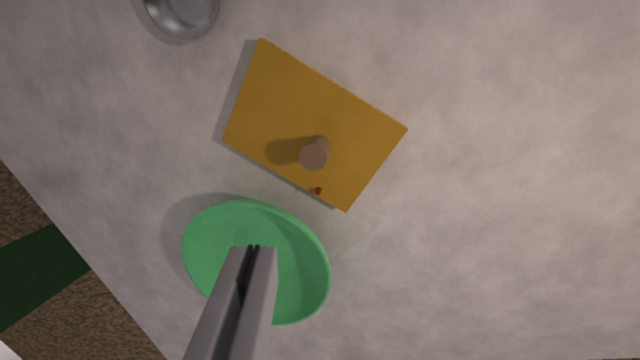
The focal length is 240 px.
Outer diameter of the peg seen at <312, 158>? approx. 1.2 inches
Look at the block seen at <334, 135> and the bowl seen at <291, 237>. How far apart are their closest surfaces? approx. 1.5 inches
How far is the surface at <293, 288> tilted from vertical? approx. 58°
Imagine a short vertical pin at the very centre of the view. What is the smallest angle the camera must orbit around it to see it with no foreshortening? approx. 65°
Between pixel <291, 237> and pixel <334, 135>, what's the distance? approx. 7.3 inches
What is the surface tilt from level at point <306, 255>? approx. 27°
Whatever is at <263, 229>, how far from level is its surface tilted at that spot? approx. 0°
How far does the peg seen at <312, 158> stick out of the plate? approx. 1.8 inches
